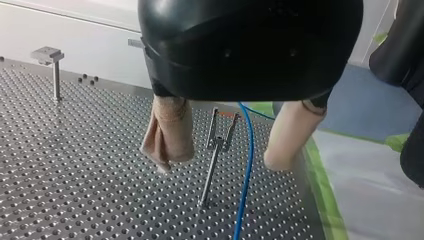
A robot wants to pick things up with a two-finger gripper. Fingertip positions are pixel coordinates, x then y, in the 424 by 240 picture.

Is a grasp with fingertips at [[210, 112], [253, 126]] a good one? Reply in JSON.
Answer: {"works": false, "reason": "misses"}

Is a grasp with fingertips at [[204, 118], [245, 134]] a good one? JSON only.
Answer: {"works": true}

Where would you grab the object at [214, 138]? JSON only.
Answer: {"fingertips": [[207, 119], [242, 132]]}

